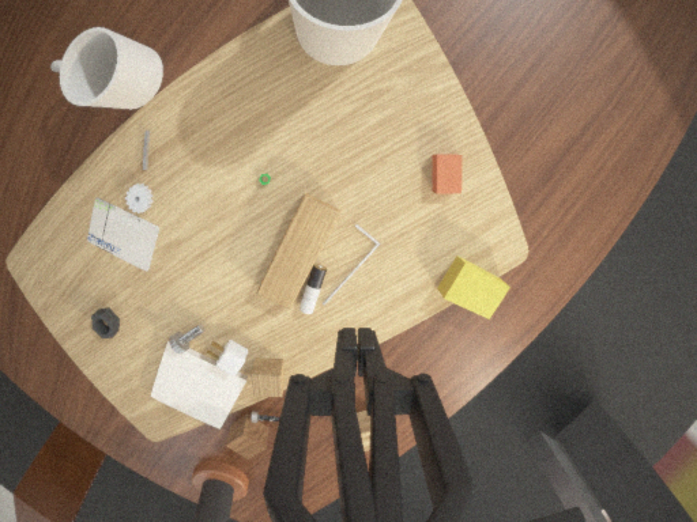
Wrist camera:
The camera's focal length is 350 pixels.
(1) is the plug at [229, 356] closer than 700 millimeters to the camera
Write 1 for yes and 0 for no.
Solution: 1
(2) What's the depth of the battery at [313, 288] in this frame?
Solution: From the viewpoint of this photo, the battery at [313, 288] is 337 millimeters away.
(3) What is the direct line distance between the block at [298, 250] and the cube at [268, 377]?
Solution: Taking depth into account, the block at [298, 250] and the cube at [268, 377] are 142 millimeters apart.
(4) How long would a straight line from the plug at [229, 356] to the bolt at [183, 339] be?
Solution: The distance from the plug at [229, 356] to the bolt at [183, 339] is 58 millimeters.
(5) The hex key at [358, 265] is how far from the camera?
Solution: From the lens, the hex key at [358, 265] is about 344 millimeters away.
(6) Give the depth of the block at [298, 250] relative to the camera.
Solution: The z-distance from the camera to the block at [298, 250] is 317 millimeters.
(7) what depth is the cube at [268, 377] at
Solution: The distance from the camera to the cube at [268, 377] comes out to 349 millimeters.
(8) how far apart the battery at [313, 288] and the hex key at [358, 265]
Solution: The distance from the battery at [313, 288] to the hex key at [358, 265] is 50 millimeters.
